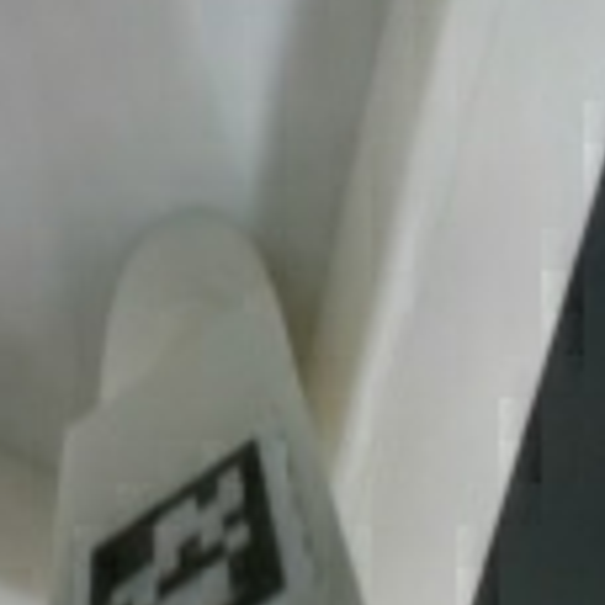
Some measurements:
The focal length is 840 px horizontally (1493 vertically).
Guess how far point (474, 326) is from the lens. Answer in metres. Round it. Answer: 0.13
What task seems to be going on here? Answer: The gripper seems to be close to a pale surface, but the exact task can't be told from this view.
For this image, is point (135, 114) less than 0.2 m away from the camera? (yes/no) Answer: yes
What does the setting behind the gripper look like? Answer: It is a blurry close-up of plain, pale white-grey surfaces with a raised edge.
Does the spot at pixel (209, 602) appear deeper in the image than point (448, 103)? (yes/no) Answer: no
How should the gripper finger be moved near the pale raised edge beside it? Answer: Slowly, without bumping the edge
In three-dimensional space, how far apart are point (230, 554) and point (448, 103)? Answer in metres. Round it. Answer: 0.05
